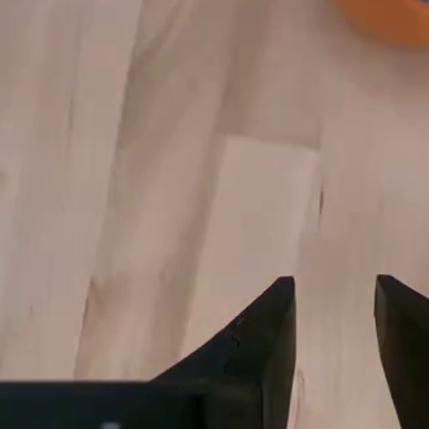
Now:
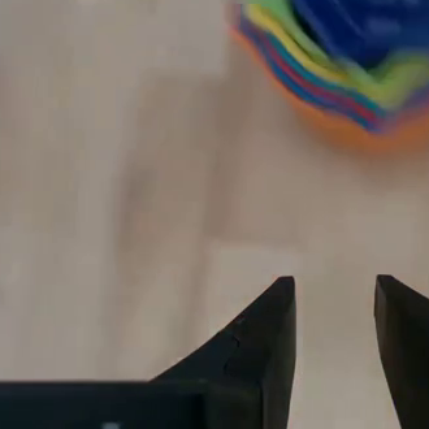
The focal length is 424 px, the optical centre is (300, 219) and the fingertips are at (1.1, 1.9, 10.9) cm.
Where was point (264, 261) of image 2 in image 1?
[280, 167]
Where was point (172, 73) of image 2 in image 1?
out of view
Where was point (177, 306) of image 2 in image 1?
[183, 210]
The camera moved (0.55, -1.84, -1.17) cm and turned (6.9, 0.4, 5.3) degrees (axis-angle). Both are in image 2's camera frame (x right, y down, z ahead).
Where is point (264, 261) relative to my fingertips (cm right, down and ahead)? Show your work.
In image 1: (280, 167)
Lens distortion: small
Corrected for the turn = (280, 167) rotated by (-6.9, -0.4, -5.3) degrees = (275, 220)
Parallax in y = 220 − 261 = -41 px
Pixels from centre = 220 − 219 = 1 px
Depth = (focal length × move down − pixels from centre × move ahead) ÷ parallax = (424 × (-1.84) − 1 × (-1.17)) ÷ (-41) = (-780.16 − (-1.17)) ÷ (-41) = -778.99 ÷ (-41) = 19.0 cm
Right of the camera = (x − centre x) × depth ÷ focal length = (264 − 300) × 19.0 ÷ 424 = -1.6 cm
Down from the camera = (y − centre y) × depth ÷ focal length = (261 − 219) × 19.0 ÷ 424 = 1.9 cm
From the fingertips = (right, down, depth) − fingertips = (-1.6, 1.9, 19.0) − (1.1, 1.9, 10.9) = (-2.7, 0.0, 8.1) cm
Would the fingertips close on that exact spot? no
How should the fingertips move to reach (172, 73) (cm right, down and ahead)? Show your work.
In image 1: out of view, so can't triangulate
Estimated depth ≈ 20.8 cm
Right of the camera = (x − centre x) × depth ÷ focal length = (172 − 300) × 20.8 ÷ 424 = -6.3 cm
Down from the camera = (y − centre y) × depth ÷ focal length = (73 − 219) × 20.8 ÷ 424 = -7.2 cm
From the fingertips = (right, down, depth) − fingertips = (-6.3, -7.2, 20.8) − (1.1, 1.9, 10.9) = (-7.4, -9.1, 9.9) cm
Would the fingertips close on that exact spot? no
